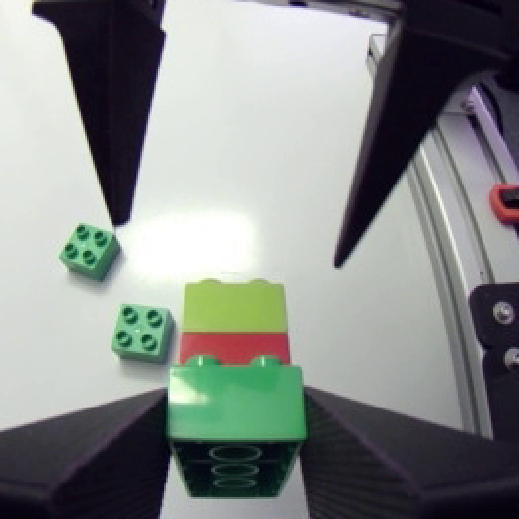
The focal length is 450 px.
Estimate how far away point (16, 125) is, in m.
0.401
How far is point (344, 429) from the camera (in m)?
0.069
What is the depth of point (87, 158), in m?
0.366
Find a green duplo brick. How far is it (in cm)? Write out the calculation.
Pixel: (145, 322)
Edges: (137, 358), (146, 307)
Size in pixels = √((146 − 137)² + (358 − 307)²) = 52 px
True size ≈ 3.1 cm
Depth = focal length × true size ÷ size in pixels = 450 × 3.1 ÷ 52 = 26.8 cm
